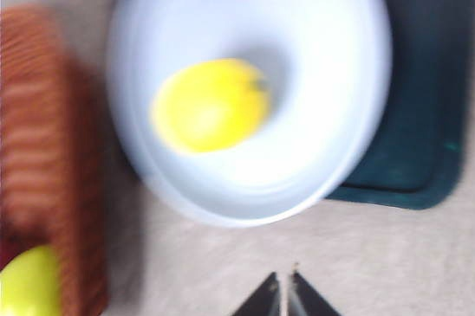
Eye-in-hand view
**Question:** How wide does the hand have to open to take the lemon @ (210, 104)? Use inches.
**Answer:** 2.0 inches

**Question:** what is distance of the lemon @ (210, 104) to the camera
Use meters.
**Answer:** 0.220 meters

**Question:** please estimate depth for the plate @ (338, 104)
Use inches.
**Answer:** 9.2 inches

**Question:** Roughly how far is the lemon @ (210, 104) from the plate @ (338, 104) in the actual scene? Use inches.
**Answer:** 3.0 inches

